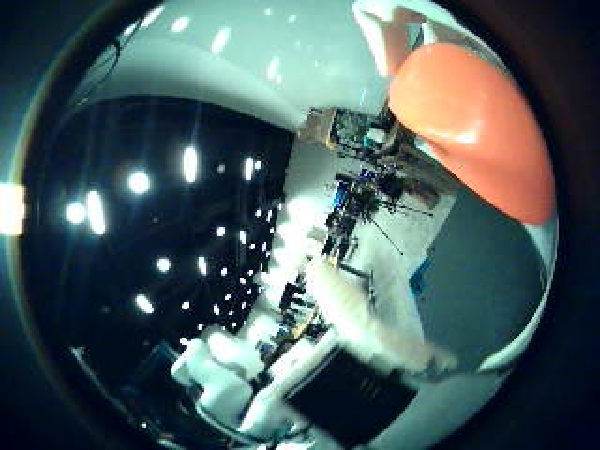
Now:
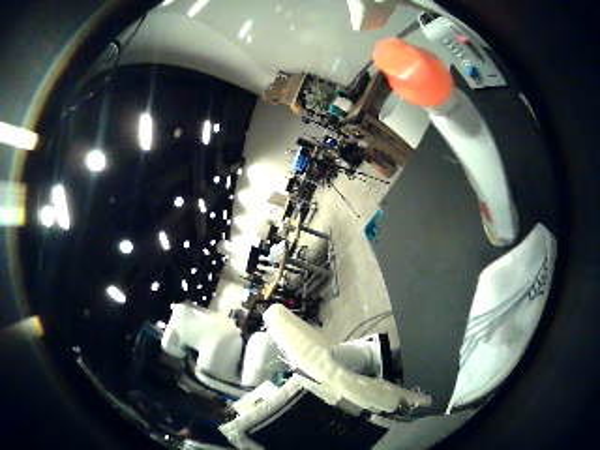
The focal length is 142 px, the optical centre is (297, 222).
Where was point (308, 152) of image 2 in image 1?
[346, 187]
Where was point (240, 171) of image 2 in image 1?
[281, 206]
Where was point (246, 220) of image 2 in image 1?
[285, 253]
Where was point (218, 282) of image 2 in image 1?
[250, 311]
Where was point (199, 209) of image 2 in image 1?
[240, 239]
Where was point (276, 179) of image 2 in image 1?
[316, 214]
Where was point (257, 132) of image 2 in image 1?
[297, 170]
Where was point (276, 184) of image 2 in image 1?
[316, 220]
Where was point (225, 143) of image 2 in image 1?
[267, 180]
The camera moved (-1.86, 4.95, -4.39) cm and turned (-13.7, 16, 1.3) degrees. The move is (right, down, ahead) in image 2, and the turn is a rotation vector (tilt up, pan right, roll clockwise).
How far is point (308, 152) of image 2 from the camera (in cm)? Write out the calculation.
Same point in image 1: (346, 187)
Lens distortion: small
Without the rotation = (346, 187) rotated by (13.7, -16, -1.3) degrees = (306, 150)
Disparity in x = 306 − 308 = -2 px, too small to triangulate
Depth by eye ≈ 436.6 cm
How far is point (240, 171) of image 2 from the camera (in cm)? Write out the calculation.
Same point in image 1: (281, 206)
Lens distortion: small
Without the rotation = (281, 206) rotated by (13.7, -16, -1.3) degrees = (235, 168)
Disparity in x = 235 − 240 = -5 px, too small to triangulate
Depth by eye ≈ 595.5 cm
